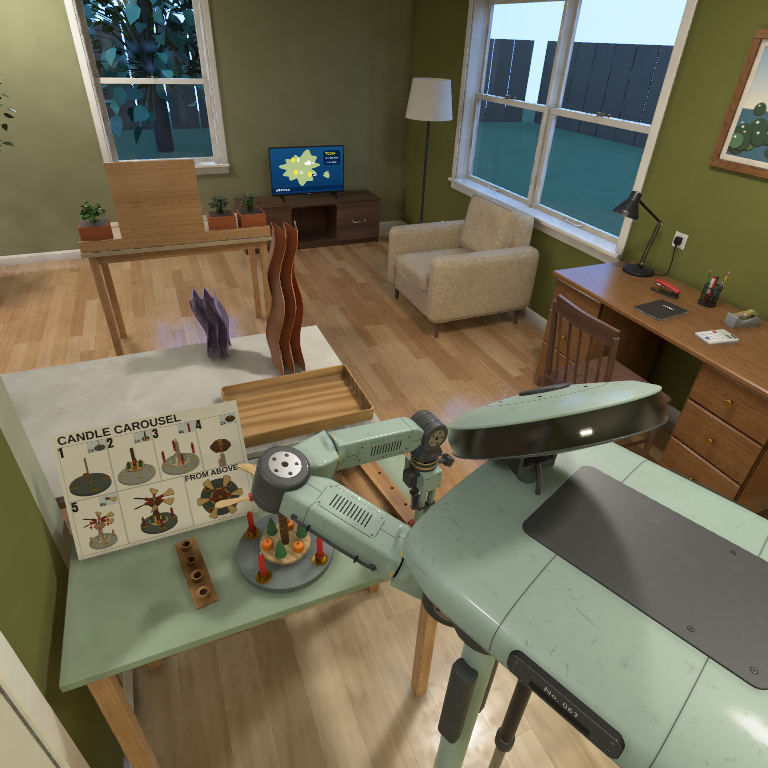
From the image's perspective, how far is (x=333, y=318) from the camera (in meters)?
4.001

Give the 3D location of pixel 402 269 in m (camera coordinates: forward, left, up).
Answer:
(3.911, -0.139, 0.858)

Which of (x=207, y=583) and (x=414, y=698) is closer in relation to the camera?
(x=207, y=583)

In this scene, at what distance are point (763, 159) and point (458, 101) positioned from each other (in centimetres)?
275.0

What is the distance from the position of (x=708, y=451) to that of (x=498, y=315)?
6.992ft

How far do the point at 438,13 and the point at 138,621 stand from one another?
5.077 m

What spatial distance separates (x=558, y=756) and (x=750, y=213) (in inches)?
94.96

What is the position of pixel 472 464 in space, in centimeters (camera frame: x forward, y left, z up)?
(268.1, -45.5, -41.4)

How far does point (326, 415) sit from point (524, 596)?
46.99 inches

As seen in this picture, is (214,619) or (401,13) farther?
(401,13)

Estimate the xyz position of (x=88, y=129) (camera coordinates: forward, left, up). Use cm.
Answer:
(437.3, 247.6, 213.3)

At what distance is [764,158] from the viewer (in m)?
2.323

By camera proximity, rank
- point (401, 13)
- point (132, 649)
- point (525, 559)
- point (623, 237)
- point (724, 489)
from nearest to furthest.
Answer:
1. point (525, 559)
2. point (132, 649)
3. point (724, 489)
4. point (623, 237)
5. point (401, 13)

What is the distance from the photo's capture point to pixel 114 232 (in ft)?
10.259

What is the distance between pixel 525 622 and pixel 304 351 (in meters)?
1.614

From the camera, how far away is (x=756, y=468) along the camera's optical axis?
6.836ft

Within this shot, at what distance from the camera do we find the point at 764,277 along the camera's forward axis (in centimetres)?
242.9

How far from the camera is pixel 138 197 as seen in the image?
9.150ft

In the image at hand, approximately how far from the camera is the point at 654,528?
62.4cm

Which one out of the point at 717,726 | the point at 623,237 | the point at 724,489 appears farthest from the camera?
the point at 623,237

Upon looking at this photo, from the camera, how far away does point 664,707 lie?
0.465 m

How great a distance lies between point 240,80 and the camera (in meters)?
4.612

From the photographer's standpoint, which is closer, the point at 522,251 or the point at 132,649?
the point at 132,649
